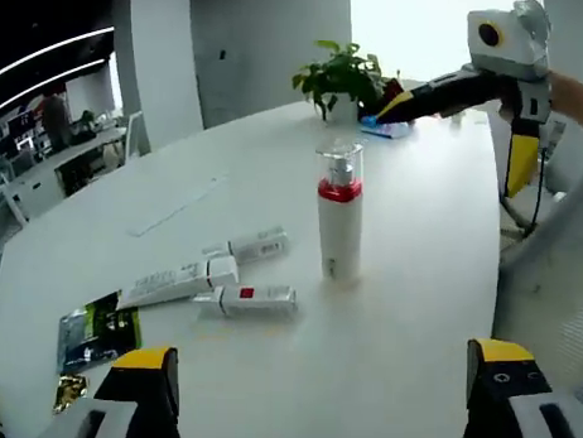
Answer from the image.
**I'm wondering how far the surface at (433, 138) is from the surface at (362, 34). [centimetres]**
186.4 cm

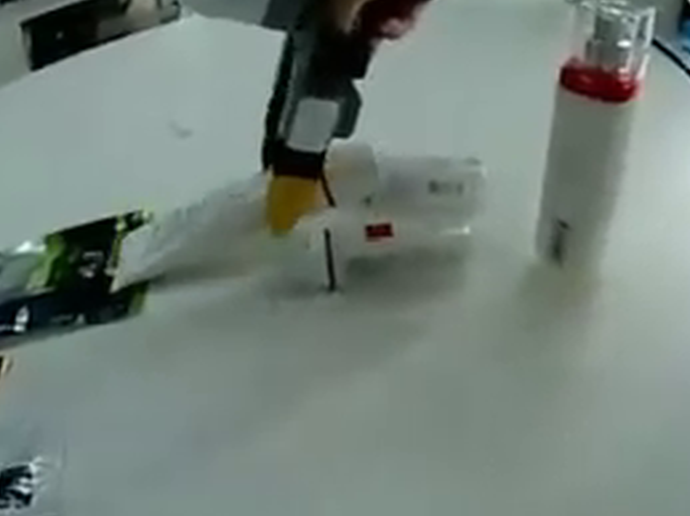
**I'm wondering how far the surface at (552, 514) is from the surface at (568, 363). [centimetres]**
8.9 cm

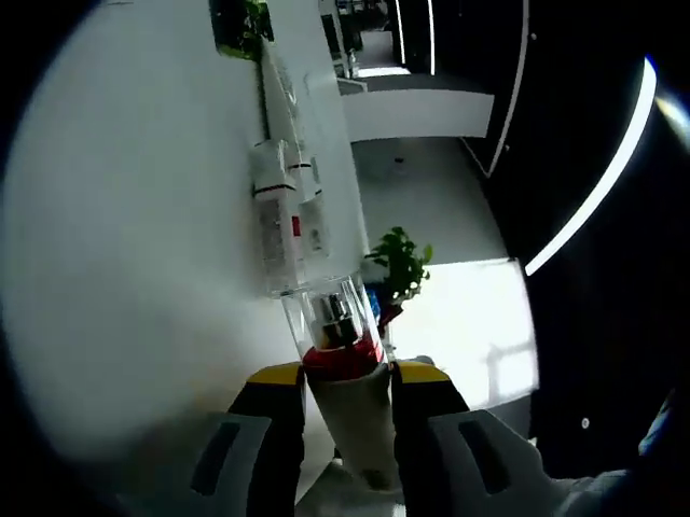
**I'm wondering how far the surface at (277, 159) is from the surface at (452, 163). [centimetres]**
368.2 cm

